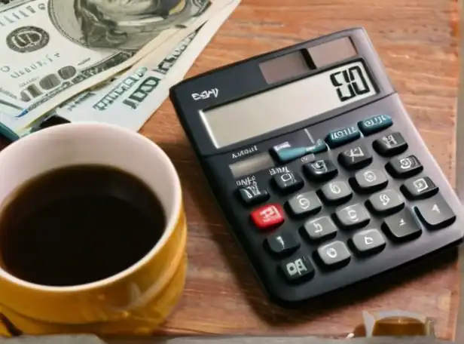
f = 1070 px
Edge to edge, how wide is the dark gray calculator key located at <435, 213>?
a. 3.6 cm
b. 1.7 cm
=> b
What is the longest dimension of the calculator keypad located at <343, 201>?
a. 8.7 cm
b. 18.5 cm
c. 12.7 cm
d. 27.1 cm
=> a
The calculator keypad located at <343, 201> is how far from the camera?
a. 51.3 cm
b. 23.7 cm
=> a
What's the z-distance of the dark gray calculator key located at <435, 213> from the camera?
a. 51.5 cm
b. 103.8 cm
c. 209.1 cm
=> a
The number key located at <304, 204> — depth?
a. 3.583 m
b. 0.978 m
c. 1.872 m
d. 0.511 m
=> d
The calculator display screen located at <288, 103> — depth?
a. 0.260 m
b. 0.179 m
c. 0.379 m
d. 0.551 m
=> d
